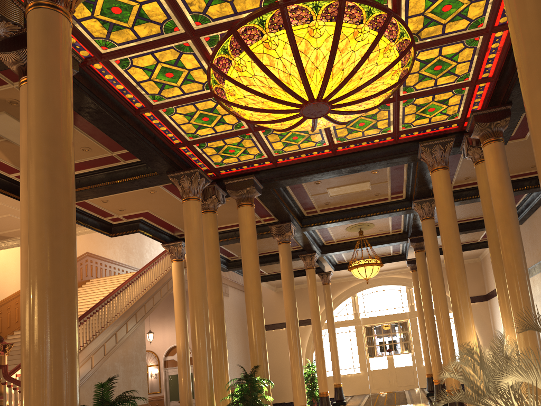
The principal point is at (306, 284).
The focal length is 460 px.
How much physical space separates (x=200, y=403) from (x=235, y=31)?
5864mm

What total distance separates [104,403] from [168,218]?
8.63m

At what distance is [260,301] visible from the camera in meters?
9.19

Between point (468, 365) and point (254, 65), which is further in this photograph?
point (468, 365)

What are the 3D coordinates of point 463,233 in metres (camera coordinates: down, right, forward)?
(-1.85, 5.60, 16.53)

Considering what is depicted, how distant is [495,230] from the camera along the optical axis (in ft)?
27.6

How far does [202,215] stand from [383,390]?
17.2 meters

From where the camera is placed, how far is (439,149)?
875 centimetres

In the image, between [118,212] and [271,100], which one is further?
[118,212]

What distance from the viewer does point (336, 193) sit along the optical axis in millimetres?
11814

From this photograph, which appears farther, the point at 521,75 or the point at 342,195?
the point at 342,195

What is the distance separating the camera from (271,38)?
18.2 feet

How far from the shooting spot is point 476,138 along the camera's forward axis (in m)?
8.60

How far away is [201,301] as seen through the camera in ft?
27.8

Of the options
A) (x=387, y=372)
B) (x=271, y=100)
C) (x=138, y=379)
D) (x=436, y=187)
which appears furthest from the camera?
(x=387, y=372)

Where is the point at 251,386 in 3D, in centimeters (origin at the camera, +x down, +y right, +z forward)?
(192, -101, 867)

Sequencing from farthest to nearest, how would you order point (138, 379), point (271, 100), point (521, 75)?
point (138, 379) → point (271, 100) → point (521, 75)

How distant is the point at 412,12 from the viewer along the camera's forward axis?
5.76 m

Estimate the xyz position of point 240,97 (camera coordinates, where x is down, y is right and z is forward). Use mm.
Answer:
(-2662, -981, 6511)

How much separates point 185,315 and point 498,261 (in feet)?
28.0

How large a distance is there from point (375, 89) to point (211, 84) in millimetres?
2367

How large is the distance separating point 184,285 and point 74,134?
6.23 metres

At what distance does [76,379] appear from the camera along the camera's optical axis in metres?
3.62
